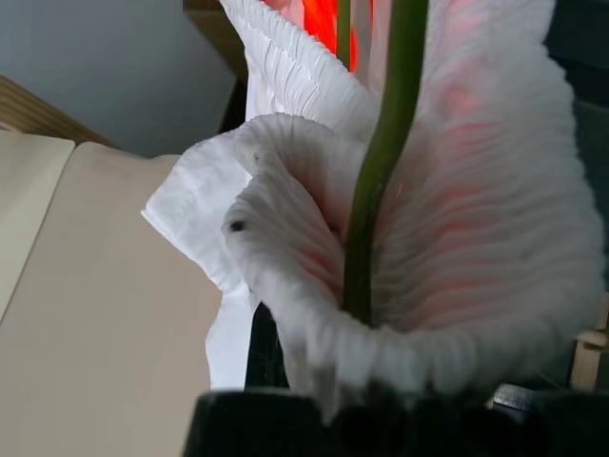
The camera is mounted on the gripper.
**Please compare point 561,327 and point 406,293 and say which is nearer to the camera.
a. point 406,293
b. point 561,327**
b

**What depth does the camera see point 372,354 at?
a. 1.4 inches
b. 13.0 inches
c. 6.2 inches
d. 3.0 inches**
d

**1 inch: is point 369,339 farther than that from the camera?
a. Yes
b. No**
a

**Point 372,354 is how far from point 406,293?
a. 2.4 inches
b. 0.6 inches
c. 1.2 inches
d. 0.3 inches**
c

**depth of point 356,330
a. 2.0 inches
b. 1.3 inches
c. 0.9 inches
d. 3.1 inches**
d

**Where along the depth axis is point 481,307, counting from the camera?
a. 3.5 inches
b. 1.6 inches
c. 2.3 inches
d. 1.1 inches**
a

